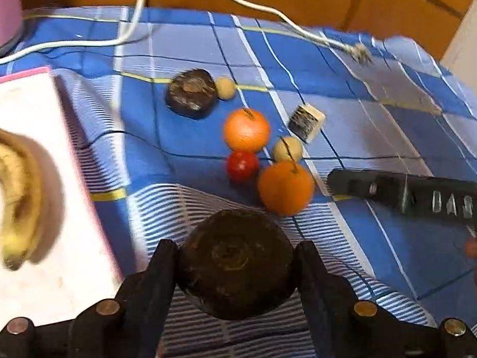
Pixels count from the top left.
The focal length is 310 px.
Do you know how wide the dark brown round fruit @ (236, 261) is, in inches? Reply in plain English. The true width of the dark brown round fruit @ (236, 261) is 1.6 in.
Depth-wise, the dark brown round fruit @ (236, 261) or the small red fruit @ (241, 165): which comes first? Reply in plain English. Comparing the dark brown round fruit @ (236, 261) with the small red fruit @ (241, 165), the nearer to the camera is the dark brown round fruit.
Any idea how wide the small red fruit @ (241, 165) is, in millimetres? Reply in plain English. Edge to edge, the small red fruit @ (241, 165) spans 24 mm.
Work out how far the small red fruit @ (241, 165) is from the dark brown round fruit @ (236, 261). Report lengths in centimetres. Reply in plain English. The actual distance between the small red fruit @ (241, 165) and the dark brown round fruit @ (236, 261) is close to 12.9 cm.
